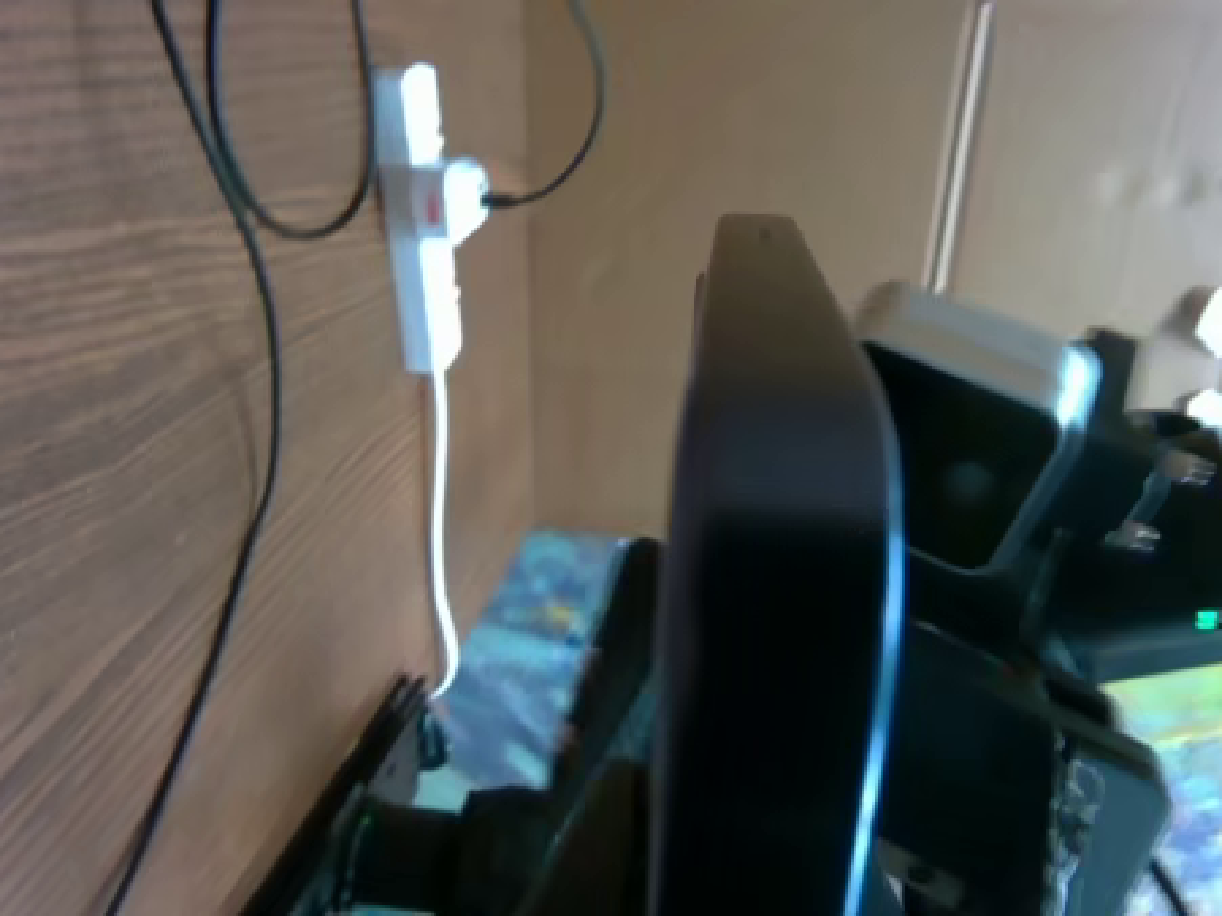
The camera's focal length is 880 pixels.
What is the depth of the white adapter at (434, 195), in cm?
61.9
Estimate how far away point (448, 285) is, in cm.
65.6
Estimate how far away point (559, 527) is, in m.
1.110
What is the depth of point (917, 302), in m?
0.167
